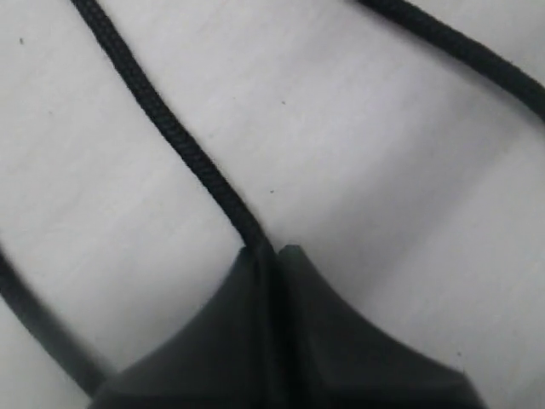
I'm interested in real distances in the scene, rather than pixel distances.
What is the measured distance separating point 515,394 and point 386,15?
0.372 ft

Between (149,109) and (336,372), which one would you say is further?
(149,109)

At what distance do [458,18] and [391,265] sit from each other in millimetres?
73

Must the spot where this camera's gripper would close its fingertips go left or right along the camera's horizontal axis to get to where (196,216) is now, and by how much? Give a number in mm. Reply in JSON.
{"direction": "left", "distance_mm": 24}

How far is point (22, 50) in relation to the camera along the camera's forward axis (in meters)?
0.128

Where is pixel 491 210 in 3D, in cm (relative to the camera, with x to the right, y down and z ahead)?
(6.2, 0.7, 11.9)

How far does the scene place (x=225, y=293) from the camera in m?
0.089

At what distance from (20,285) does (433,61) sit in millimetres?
138

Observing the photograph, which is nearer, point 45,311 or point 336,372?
point 336,372

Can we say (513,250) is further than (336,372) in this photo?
Yes

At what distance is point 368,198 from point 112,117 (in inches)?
3.11

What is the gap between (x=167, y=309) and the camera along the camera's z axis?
0.124 meters

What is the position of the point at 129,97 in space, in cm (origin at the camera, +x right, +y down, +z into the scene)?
(-4.2, -2.6, 12.5)

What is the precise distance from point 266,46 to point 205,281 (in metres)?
0.071

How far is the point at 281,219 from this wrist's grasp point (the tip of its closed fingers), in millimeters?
22

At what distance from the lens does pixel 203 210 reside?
124 millimetres

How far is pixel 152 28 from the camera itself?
0.125 metres

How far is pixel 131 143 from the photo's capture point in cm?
12.5

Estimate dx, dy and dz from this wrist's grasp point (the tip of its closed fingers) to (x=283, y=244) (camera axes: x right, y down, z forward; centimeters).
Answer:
(0.2, -1.5, 0.2)

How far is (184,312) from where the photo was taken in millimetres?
124

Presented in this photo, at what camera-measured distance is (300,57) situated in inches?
4.83

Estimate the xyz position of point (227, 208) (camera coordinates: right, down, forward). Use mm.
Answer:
(-13, 7, 122)

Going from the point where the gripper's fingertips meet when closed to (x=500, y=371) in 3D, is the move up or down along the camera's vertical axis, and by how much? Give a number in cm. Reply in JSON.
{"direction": "down", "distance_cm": 2.0}

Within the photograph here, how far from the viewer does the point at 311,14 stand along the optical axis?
4.84 inches

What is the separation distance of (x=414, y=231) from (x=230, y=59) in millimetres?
73
